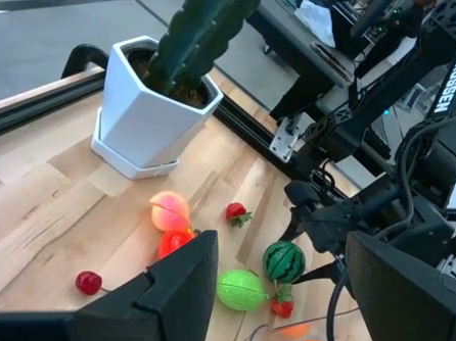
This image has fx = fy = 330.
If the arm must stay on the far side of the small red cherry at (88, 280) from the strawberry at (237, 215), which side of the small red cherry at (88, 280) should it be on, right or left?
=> Left
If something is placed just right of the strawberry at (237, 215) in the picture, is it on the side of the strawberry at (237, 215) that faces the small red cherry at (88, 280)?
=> No
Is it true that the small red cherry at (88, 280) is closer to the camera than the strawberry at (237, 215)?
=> Yes
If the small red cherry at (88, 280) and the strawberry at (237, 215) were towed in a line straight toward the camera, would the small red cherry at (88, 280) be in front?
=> Yes
